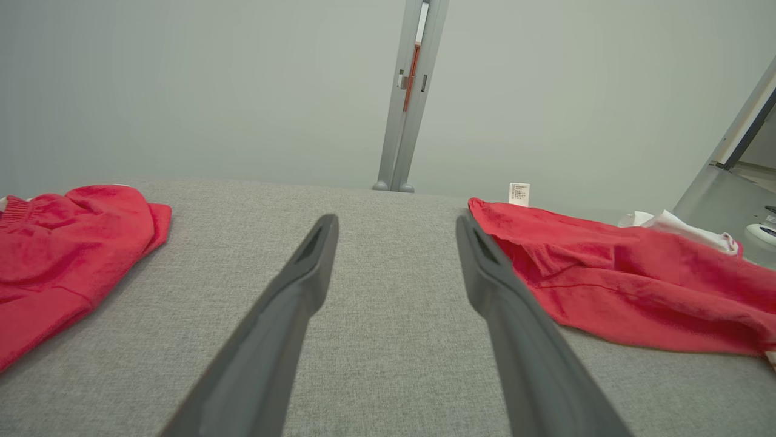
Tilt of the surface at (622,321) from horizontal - 42 degrees
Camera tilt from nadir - 57 degrees
